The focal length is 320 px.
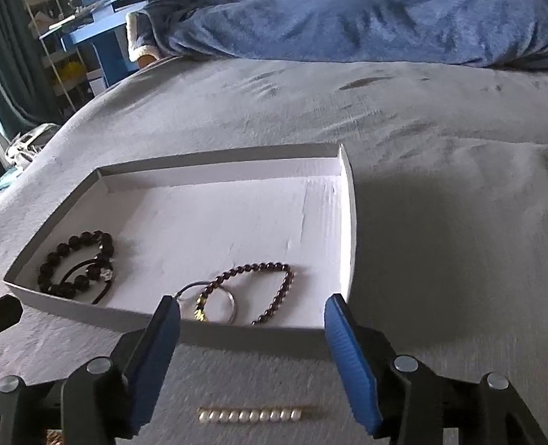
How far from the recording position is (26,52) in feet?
4.478

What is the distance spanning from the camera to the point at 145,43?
86.6 centimetres

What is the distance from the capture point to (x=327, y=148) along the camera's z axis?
294 millimetres

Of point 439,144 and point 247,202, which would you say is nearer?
point 247,202

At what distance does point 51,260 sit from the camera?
267 mm

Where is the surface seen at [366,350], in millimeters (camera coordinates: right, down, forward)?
(26, 35, 83)

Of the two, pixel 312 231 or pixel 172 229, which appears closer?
pixel 312 231

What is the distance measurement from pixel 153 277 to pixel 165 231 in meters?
0.057

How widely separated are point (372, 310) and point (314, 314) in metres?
0.038

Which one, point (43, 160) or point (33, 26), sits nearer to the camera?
point (43, 160)

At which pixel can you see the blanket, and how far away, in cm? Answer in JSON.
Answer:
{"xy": [489, 300], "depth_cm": 18.1}

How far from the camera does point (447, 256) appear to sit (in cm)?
21.8

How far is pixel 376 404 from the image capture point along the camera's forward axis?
0.214 ft

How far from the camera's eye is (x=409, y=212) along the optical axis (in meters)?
0.264

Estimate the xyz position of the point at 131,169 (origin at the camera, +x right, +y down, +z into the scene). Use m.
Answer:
(-0.165, -0.062, 0.347)

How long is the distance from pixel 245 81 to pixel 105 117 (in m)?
0.314

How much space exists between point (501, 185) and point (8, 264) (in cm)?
55.8

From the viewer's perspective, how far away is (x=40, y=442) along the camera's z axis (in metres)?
0.048
